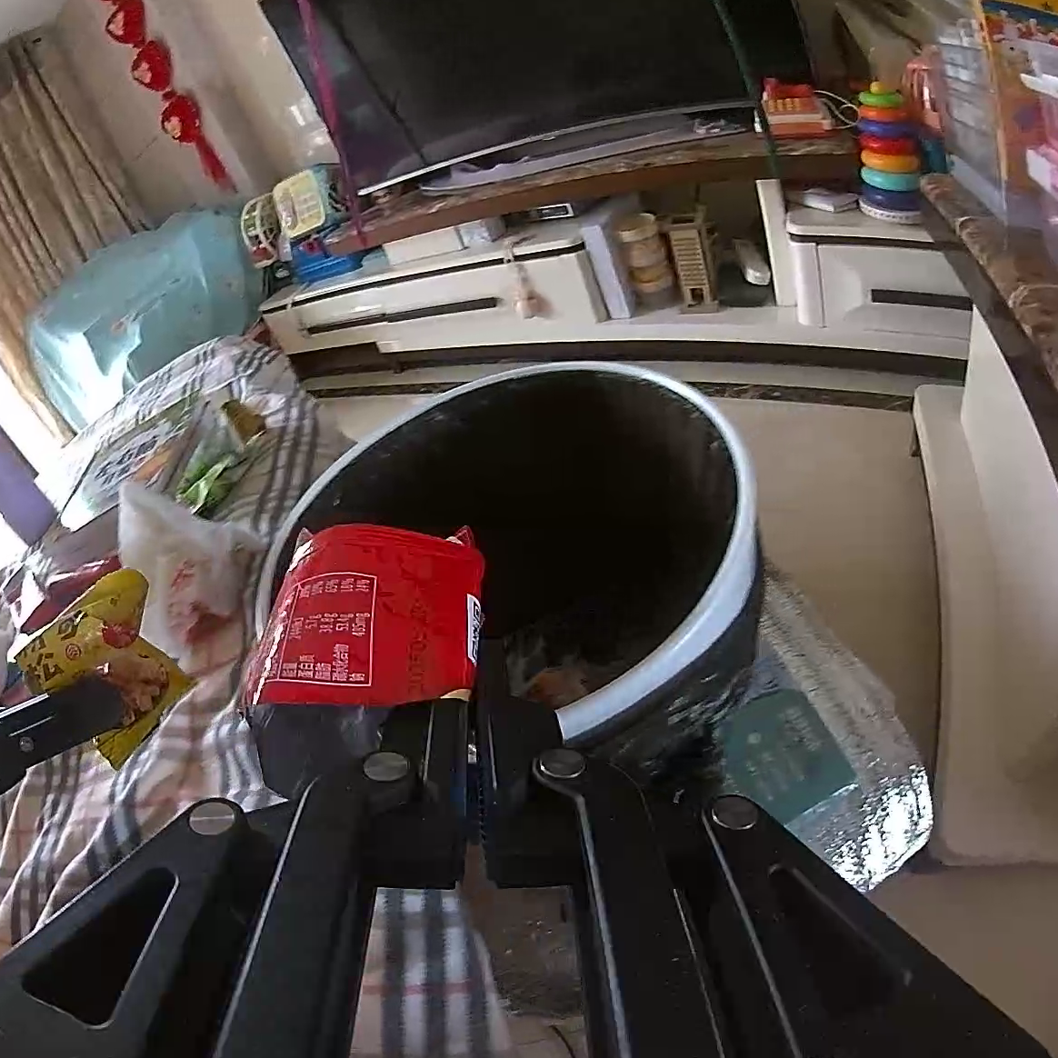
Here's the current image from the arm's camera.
Find the true width of the red pack. -> 0.04 m.
I'd like to know which is nearer the camera: the red pack or the bin at pixel [603, 490]. -> The red pack.
Estimate, in the real 3D scene, the distance from the bin at pixel [603, 490] to the red pack at pixel [376, 609]. -> 0.20 m.
